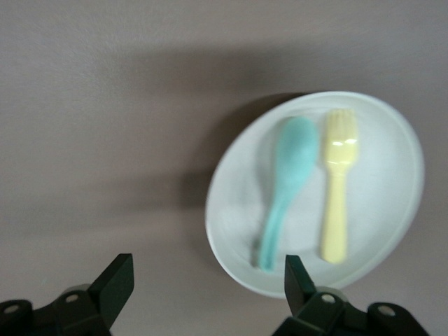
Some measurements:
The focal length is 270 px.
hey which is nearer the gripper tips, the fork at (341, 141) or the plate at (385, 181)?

the fork

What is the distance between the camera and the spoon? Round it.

22 centimetres

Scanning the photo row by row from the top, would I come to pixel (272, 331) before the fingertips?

no

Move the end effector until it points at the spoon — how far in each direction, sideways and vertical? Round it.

right 7 centimetres, up 8 centimetres

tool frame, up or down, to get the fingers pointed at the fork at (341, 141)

up

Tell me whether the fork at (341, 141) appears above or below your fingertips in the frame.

above

